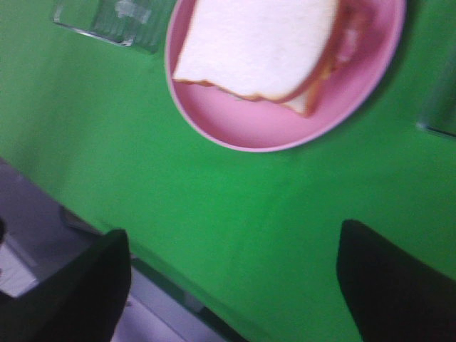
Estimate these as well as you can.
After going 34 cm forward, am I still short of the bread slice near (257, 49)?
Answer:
No
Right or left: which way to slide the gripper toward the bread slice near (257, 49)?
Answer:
right
